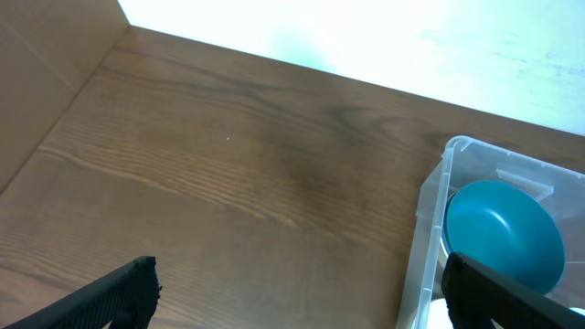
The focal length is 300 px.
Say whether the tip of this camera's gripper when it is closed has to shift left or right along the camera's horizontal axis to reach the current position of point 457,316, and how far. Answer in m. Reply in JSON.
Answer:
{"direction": "right", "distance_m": 0.046}

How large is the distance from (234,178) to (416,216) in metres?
0.335

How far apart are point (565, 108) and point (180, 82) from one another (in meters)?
0.778

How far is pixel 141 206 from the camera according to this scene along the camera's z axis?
51.1 centimetres

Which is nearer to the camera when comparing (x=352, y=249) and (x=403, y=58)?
(x=352, y=249)

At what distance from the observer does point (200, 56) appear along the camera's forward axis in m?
0.663

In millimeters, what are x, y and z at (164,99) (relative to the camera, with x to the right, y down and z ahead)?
(-268, -135, 609)

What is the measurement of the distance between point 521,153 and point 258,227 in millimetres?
550

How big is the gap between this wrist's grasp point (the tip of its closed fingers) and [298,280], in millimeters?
407

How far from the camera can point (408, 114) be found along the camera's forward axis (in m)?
0.625

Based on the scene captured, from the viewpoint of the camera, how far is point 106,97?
1.981 ft

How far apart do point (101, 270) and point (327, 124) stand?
468 millimetres

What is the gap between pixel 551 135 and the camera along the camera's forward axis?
62.2cm

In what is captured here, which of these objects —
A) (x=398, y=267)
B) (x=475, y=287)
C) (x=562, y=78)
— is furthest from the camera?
(x=562, y=78)

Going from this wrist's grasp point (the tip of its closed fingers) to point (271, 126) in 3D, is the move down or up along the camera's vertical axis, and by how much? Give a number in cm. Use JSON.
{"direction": "up", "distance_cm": 11.0}

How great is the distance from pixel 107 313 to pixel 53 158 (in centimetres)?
61.4

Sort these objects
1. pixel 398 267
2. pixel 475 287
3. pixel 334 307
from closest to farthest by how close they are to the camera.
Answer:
pixel 475 287
pixel 334 307
pixel 398 267

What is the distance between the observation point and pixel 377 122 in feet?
2.007

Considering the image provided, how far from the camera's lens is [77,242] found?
0.480 meters

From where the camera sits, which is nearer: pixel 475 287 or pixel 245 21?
pixel 475 287

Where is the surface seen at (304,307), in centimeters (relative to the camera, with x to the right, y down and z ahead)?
(1.6, 22.1, 45.7)

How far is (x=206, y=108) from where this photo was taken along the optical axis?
1.982 ft

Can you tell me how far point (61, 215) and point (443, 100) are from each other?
77.0 centimetres

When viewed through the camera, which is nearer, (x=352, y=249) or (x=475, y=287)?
(x=475, y=287)

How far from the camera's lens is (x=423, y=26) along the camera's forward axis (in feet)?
1.667

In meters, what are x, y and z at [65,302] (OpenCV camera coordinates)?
(-0.053, 0.032, 0.068)

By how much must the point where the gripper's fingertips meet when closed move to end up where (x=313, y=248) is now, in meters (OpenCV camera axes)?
(0.034, 0.106, 0.402)
